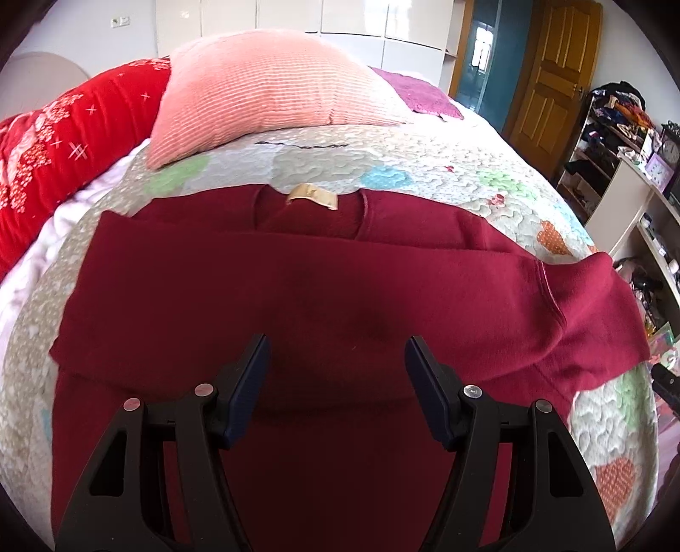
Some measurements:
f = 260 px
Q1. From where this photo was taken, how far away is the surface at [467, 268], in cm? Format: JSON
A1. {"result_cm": 17.7}

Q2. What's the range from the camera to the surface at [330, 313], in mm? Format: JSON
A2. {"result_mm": 152}

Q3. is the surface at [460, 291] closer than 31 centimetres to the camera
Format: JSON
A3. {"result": true}

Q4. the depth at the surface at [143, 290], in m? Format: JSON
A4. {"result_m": 0.141}

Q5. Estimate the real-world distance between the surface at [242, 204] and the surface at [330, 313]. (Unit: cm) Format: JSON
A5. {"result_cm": 13.3}

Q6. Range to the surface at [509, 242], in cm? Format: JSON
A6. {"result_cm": 20.1}

